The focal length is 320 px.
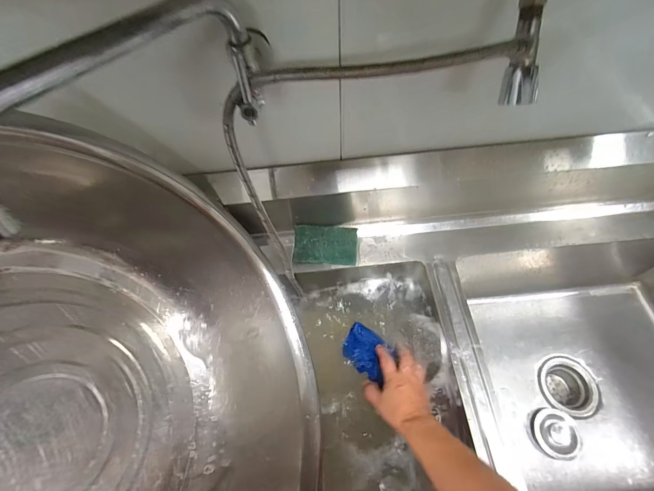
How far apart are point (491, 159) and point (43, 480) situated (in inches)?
39.11

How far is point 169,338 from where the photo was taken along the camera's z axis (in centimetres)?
54.2

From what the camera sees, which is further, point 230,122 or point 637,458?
point 637,458

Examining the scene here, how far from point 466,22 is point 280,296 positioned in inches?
18.10

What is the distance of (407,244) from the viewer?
0.600m

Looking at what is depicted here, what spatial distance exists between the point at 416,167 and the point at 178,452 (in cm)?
87.3

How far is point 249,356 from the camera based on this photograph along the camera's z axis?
561mm

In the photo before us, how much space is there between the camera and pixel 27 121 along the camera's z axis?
31.5 centimetres

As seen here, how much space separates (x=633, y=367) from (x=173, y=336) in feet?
3.125

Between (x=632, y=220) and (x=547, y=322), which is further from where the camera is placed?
(x=547, y=322)

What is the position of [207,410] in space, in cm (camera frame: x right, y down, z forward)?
(-19.8, 27.3, 53.9)

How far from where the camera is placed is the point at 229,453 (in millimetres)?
516

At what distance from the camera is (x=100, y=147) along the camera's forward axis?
0.389 metres

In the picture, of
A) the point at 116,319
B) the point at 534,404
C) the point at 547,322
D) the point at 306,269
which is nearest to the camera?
the point at 116,319

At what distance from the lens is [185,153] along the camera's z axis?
0.476 m

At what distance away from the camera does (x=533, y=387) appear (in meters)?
0.676

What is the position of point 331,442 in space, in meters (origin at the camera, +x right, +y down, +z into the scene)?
(0.007, 0.314, 0.517)

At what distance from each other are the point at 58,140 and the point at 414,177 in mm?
839

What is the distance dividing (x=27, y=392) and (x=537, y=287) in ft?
3.342

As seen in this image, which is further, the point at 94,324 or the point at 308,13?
the point at 94,324

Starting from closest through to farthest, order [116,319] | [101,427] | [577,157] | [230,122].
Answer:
[230,122]
[101,427]
[116,319]
[577,157]

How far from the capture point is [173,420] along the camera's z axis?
1.626 ft

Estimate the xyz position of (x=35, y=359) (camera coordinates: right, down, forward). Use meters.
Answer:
(-0.350, 0.137, 0.391)
